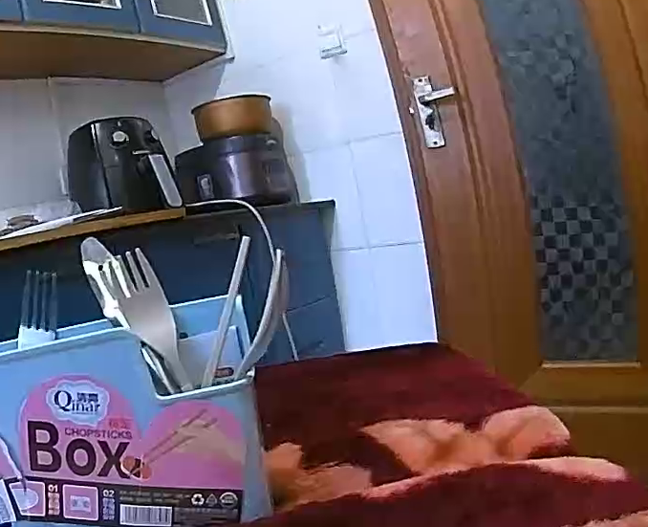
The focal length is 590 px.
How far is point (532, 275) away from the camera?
4.494 ft

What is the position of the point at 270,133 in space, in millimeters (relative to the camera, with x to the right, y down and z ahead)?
(-134, -366, 1618)

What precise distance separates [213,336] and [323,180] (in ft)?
4.599

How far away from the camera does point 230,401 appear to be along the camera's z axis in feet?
0.865

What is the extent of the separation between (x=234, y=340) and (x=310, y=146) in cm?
143.2

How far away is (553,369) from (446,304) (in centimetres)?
31.4

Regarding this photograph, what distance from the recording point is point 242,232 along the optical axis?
135.2 centimetres

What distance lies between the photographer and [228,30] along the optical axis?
1746mm

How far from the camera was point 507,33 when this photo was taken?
1312 mm

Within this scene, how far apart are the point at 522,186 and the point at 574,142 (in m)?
0.176

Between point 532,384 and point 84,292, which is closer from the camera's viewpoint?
point 84,292

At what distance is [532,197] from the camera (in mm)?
1350

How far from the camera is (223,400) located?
26.2 cm

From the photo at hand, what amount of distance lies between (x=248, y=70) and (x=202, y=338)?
157.4cm

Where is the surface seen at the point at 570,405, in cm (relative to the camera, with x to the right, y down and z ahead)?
(62.8, 30.8, 135.0)

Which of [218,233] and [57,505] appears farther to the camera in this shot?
[218,233]

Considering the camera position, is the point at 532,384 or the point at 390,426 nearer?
the point at 390,426

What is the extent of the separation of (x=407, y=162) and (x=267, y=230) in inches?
18.63

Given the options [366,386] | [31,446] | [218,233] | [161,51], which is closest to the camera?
[31,446]

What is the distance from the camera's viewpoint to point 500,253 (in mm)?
1390

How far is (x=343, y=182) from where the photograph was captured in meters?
1.658

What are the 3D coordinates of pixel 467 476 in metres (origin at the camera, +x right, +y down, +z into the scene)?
(0.075, 0.100, 0.271)

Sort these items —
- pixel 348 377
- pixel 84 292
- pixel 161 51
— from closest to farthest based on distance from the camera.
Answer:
pixel 348 377
pixel 84 292
pixel 161 51
